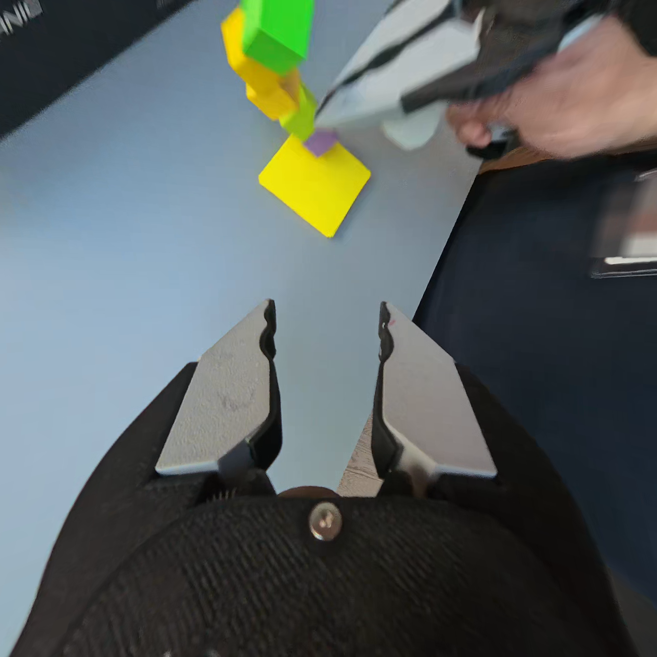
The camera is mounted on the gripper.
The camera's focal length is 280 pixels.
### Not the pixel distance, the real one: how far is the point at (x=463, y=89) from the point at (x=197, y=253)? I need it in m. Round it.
It comes to 0.21 meters.

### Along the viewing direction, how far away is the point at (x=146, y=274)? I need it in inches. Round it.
Somewhere near 9 inches.

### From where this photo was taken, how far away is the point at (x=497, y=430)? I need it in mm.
Depth: 70 millimeters.

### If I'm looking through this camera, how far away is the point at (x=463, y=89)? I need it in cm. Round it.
That's 14 centimeters.

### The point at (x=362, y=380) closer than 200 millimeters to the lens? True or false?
False

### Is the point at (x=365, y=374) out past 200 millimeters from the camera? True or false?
True

